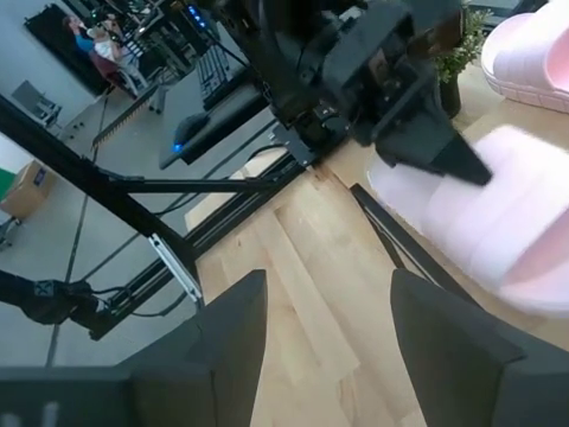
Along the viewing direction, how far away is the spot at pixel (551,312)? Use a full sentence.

Measured from the camera, the spot at pixel (551,312) is 21.4 cm away.

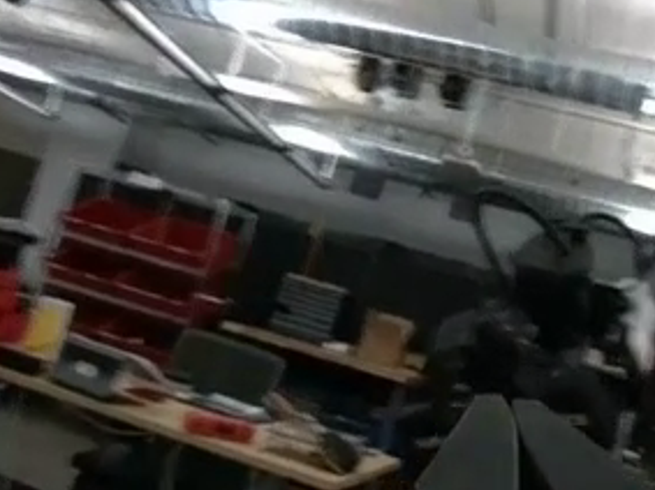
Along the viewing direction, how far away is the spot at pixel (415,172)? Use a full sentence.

Measured from the camera, the spot at pixel (415,172) is 513.0 cm away.

